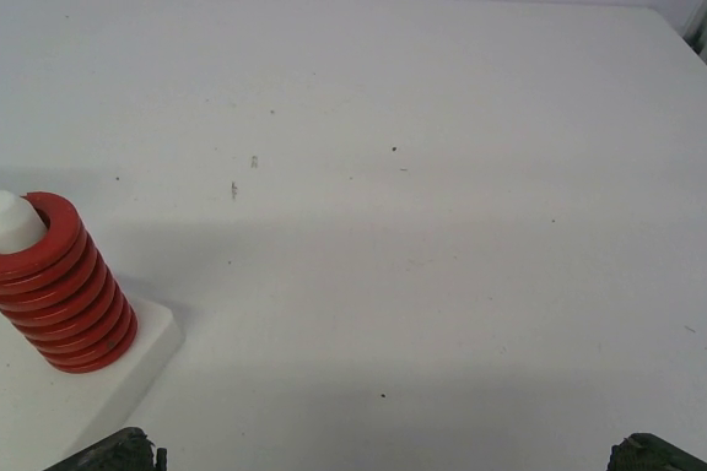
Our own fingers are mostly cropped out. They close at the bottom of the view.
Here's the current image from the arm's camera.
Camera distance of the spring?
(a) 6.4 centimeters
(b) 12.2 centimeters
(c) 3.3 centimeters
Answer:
b
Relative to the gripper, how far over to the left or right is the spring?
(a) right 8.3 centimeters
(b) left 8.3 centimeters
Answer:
b
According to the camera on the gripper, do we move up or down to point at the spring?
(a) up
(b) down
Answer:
a
